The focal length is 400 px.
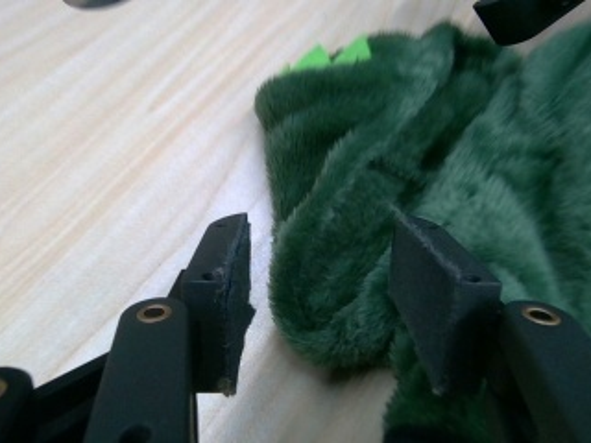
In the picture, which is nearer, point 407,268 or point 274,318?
point 407,268

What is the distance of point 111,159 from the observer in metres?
0.171

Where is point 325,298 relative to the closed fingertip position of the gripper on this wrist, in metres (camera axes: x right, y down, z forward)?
(0.002, 0.016, 0.012)

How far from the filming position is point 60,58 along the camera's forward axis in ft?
0.665

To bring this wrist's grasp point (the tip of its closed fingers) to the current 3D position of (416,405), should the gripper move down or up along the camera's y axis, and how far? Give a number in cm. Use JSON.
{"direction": "down", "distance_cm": 3.0}

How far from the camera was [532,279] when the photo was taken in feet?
0.327

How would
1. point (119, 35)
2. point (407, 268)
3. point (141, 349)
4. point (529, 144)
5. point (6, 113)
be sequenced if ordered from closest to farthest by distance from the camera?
point (141, 349), point (407, 268), point (529, 144), point (6, 113), point (119, 35)

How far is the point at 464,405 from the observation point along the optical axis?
76mm

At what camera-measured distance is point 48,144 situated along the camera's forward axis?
6.92 inches

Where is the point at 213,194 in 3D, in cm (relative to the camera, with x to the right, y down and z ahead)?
(-3.3, -1.1, 16.2)

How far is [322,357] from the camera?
12.2 centimetres

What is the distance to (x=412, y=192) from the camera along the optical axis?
135 mm

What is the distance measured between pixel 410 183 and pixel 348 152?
0.081 feet

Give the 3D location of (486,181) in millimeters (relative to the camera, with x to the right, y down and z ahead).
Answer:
(56, -12, 119)

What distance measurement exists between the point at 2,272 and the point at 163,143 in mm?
80

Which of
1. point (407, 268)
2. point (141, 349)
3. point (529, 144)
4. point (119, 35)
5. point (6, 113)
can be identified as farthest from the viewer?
point (119, 35)

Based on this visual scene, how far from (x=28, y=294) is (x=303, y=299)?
10.1 cm

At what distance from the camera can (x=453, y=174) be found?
4.91 inches

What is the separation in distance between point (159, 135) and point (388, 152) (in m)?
0.102

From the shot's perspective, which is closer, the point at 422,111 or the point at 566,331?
the point at 566,331

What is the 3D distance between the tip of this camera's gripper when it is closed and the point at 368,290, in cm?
1.9

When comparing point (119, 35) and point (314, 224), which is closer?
point (314, 224)

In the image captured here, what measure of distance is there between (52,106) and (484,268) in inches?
7.81

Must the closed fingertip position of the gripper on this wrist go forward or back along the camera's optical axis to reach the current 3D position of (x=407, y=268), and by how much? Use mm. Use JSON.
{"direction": "back", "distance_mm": 22}

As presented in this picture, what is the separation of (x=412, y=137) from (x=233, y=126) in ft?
0.265

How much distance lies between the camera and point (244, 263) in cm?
9.4

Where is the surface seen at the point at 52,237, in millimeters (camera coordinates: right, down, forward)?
(-95, 6, 154)
